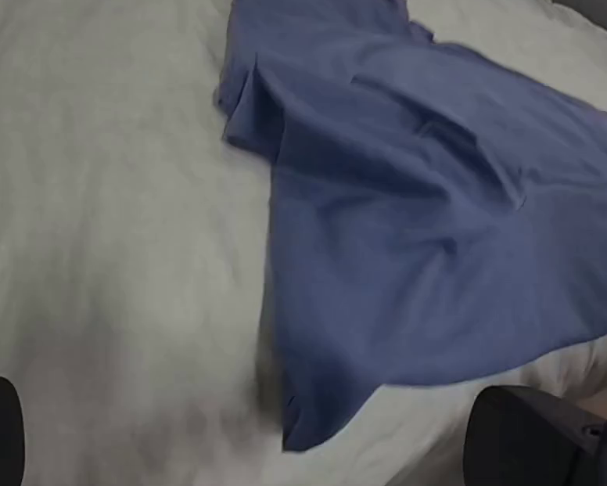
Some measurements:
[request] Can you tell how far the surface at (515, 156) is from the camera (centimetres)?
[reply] Maybe 35.2 cm.
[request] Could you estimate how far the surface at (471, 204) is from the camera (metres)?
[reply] 0.279 m.
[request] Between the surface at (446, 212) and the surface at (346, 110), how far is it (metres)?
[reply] Looks like 0.096 m.
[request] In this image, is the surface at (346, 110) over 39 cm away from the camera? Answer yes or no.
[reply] No.
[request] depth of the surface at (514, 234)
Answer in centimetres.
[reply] Its depth is about 29.4 cm.
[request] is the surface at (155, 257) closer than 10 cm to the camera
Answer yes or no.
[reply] No.
